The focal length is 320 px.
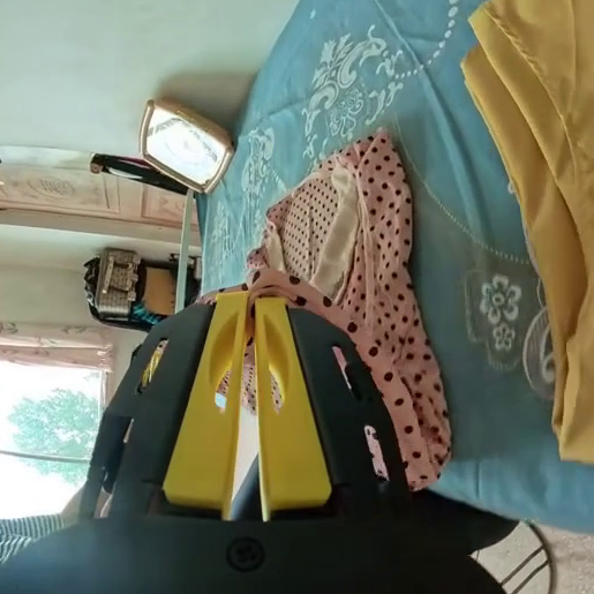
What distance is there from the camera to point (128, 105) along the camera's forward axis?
41.30 inches

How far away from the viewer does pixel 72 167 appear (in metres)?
1.496

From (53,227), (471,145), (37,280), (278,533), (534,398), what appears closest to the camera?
(278,533)

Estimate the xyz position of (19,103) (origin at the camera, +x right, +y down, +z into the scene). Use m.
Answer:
(-1.109, -0.827, 0.870)

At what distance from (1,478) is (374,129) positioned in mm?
4787

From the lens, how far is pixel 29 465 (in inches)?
104.58

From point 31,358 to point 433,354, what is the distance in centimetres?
377.1

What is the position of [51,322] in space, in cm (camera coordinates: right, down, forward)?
(-264.0, 26.5, 284.0)

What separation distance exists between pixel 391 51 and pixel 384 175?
0.728ft

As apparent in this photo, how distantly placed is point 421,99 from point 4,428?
4544 millimetres

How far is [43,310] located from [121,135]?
2.671 meters

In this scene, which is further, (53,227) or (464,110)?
(53,227)

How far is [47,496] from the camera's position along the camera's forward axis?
8.830ft

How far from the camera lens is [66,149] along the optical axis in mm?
1245

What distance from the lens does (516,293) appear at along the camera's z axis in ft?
0.820

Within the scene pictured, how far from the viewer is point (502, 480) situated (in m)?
0.227

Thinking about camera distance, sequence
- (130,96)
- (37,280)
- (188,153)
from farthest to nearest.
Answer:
(37,280) → (188,153) → (130,96)

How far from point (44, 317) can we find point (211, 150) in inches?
118.09

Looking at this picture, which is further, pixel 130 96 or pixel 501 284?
pixel 130 96

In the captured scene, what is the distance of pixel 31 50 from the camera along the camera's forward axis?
0.659 metres

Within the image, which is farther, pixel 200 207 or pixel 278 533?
pixel 200 207

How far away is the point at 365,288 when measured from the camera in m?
0.429

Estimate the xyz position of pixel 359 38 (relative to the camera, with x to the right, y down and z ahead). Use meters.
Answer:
(0.127, -0.458, 0.473)
